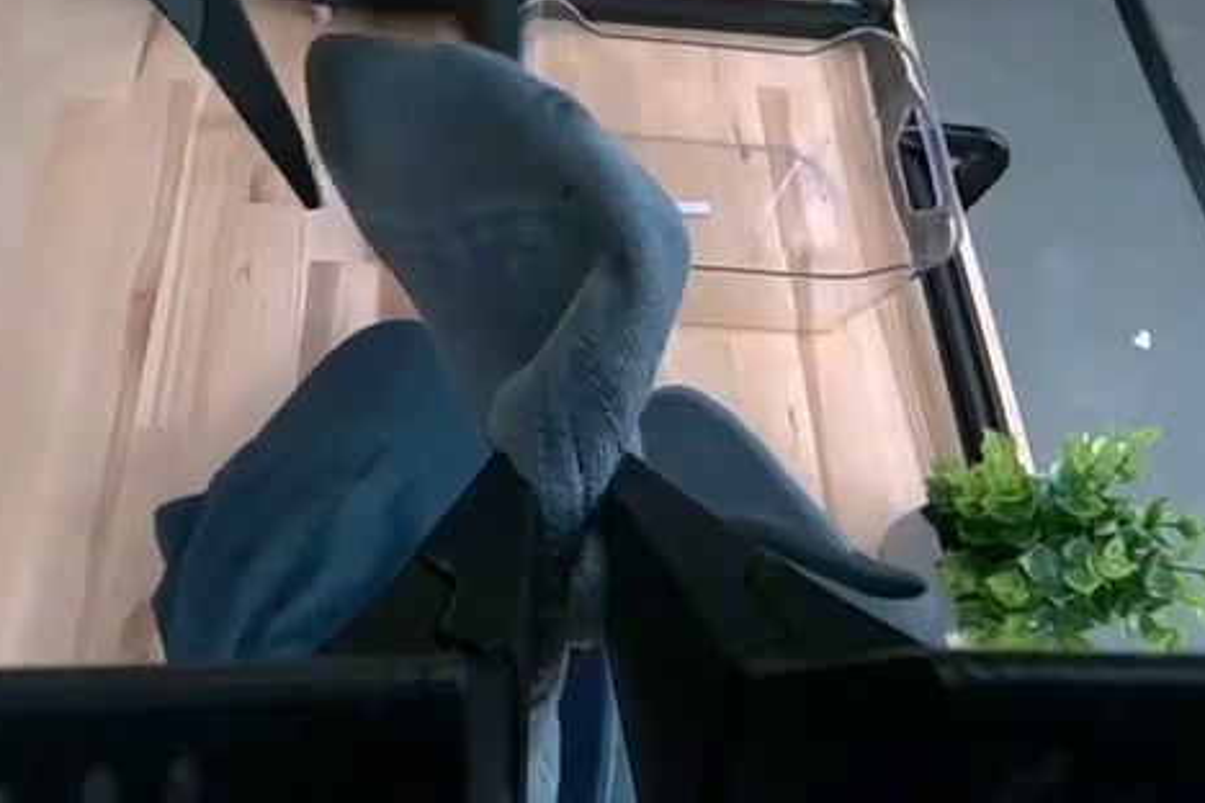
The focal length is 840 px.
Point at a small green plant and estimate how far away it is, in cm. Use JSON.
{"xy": [1074, 559], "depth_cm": 33.7}
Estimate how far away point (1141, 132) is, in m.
1.829
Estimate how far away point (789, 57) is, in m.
0.641
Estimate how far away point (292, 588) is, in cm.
36.0
